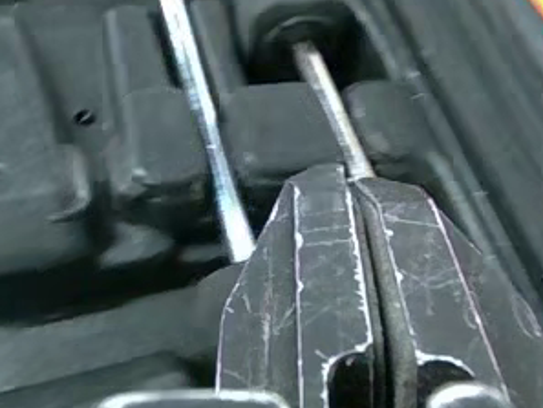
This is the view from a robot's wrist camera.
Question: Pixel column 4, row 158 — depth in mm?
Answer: 117

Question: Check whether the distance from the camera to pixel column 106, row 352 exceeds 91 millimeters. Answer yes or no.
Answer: Yes

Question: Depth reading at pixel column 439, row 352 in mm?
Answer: 61

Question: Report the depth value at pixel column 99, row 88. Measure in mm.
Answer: 132

